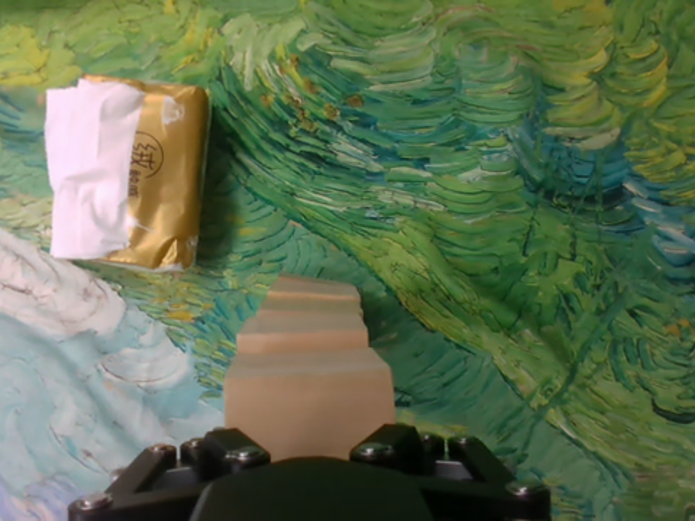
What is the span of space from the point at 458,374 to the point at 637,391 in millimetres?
147

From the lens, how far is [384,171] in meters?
0.530

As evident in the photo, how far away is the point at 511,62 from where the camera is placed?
0.530 meters

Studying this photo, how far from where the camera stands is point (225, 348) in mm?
527

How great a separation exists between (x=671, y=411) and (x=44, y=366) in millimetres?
510

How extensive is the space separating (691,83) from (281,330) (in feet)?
1.410

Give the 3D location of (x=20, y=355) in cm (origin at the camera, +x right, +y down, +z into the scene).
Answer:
(-26.2, 7.6, 51.9)

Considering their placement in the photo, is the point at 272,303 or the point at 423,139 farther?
the point at 423,139

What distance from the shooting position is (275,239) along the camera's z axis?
0.526m

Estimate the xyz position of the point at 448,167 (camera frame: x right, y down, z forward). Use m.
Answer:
(0.081, -0.076, 0.533)

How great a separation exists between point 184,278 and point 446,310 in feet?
0.702

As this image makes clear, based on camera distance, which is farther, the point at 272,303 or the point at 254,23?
the point at 254,23

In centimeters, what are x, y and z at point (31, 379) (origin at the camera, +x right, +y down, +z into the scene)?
(-25.4, 9.6, 52.0)

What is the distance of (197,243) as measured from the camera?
1.710 feet

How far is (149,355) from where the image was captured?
524mm

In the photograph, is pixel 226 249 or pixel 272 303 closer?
pixel 272 303

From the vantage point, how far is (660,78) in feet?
1.775

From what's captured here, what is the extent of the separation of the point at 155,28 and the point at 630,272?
0.430 meters

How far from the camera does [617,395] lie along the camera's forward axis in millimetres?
546

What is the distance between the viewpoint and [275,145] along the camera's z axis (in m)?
0.524

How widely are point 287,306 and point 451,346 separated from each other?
0.699 feet
